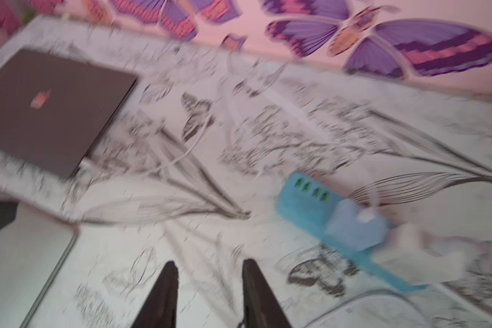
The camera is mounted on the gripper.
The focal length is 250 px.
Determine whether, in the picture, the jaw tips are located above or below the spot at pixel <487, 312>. Above
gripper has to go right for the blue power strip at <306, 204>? Yes
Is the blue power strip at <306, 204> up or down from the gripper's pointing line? down
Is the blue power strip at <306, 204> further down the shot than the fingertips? No
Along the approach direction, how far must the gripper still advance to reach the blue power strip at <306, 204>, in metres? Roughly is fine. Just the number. 0.16
